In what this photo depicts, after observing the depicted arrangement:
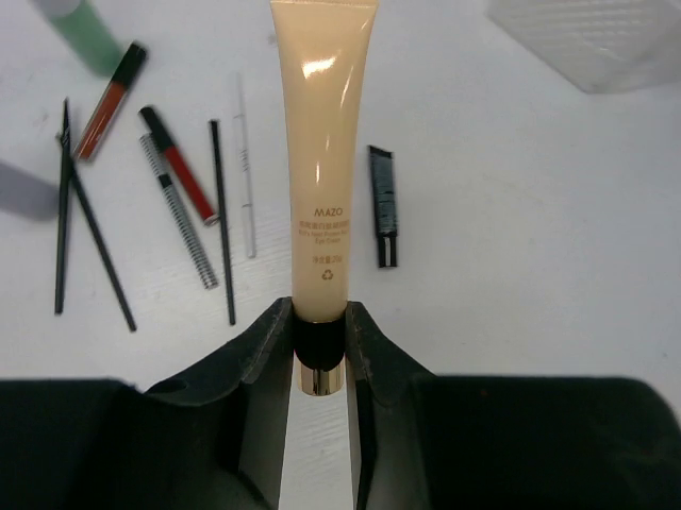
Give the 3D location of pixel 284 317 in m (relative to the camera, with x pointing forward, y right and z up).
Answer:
(0.126, -0.016, -0.017)

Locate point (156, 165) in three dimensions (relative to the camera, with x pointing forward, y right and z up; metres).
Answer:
(0.316, -0.137, 0.074)

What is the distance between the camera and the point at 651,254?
356 mm

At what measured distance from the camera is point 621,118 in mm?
370

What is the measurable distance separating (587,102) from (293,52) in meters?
0.361

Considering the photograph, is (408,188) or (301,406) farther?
(408,188)

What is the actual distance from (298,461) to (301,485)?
0.017 m

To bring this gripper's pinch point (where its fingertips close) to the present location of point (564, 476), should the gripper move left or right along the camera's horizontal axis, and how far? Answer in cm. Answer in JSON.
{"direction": "right", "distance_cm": 2.2}

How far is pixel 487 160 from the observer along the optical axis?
0.351 meters

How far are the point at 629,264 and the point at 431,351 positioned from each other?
19.1cm

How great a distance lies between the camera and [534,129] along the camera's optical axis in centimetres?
35.9

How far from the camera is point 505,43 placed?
36.7cm

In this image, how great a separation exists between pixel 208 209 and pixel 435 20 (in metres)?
0.258

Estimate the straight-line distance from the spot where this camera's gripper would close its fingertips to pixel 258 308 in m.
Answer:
0.177

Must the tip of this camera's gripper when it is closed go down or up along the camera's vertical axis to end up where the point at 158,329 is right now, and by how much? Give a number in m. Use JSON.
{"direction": "down", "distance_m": 0.034}

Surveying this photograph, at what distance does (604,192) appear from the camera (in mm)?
359

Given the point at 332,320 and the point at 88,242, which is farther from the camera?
the point at 88,242

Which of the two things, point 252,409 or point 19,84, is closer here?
point 252,409

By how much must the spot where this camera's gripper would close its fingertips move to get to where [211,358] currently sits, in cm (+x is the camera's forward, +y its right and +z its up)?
(-5.8, -2.2, -0.5)

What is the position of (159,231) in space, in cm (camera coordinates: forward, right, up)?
(31.6, -13.5, 2.3)

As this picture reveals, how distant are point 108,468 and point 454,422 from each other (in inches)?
1.21

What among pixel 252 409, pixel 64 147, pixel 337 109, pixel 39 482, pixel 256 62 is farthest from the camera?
pixel 256 62

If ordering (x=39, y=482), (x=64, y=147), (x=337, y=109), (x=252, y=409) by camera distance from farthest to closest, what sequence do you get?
(x=64, y=147)
(x=337, y=109)
(x=252, y=409)
(x=39, y=482)

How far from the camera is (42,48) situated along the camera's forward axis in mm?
323

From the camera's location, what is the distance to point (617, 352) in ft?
1.122

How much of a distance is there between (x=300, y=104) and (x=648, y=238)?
374 mm

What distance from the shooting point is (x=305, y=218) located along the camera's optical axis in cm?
12.1
